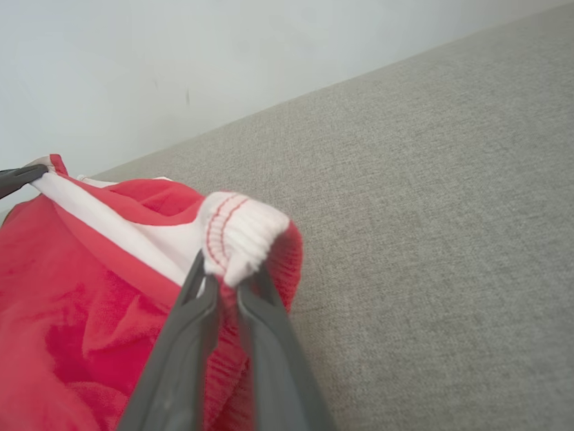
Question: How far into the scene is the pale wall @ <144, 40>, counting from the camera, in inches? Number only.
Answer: 18

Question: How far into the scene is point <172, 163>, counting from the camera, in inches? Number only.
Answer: 12

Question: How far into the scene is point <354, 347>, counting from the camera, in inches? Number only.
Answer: 5

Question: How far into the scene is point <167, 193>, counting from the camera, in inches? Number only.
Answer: 8

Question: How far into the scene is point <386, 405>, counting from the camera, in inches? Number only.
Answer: 4

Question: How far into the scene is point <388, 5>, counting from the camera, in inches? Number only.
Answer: 18

